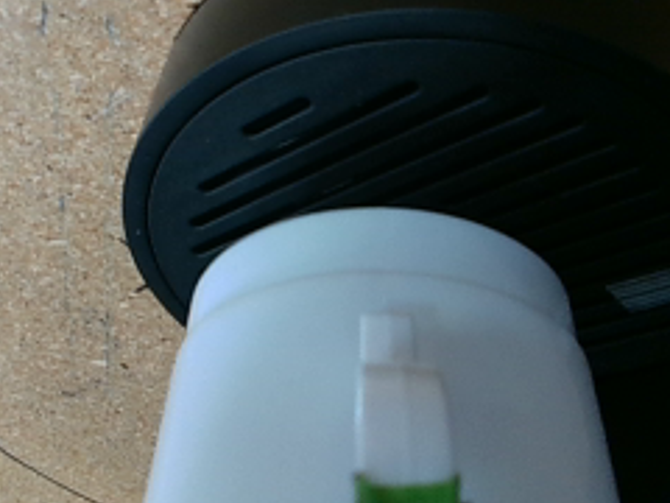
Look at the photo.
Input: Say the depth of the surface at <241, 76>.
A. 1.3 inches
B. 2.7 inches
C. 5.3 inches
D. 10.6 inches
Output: C
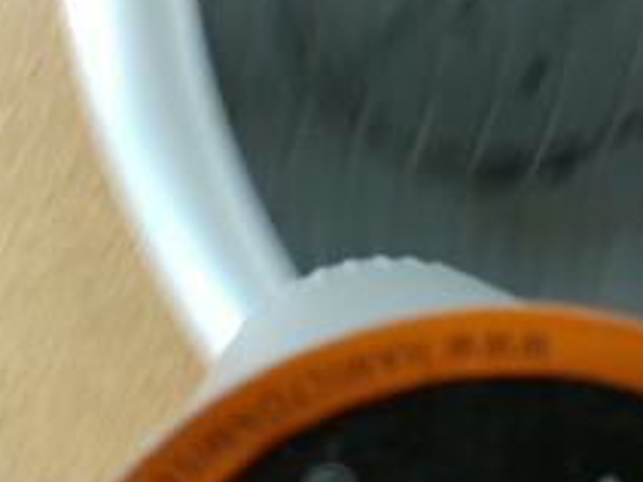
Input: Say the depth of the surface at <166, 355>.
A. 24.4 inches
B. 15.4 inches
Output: B
